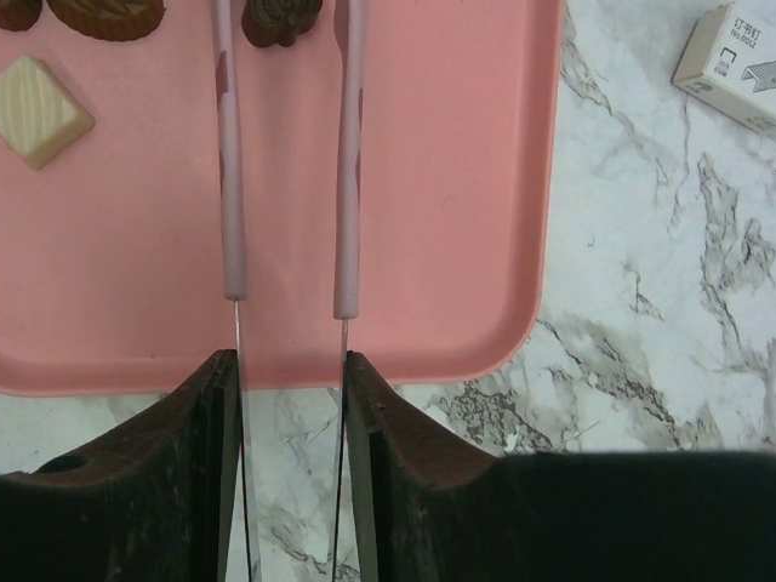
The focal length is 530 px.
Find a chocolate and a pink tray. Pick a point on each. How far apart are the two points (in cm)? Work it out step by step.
Chocolate: pixel (267, 29), depth ≈ 17.6 cm
Pink tray: pixel (67, 254), depth ≈ 18.2 cm
Gap across the image ≈ 10.2 cm
Depth gap = 18.2 - 17.6 = 0.6 cm
Total distance = √(gap across the image² + depth gap²) = √(10.2² + 0.6²) = 10.2 cm
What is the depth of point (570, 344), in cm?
23.0
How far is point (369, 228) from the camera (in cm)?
20.2
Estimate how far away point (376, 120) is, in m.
0.197
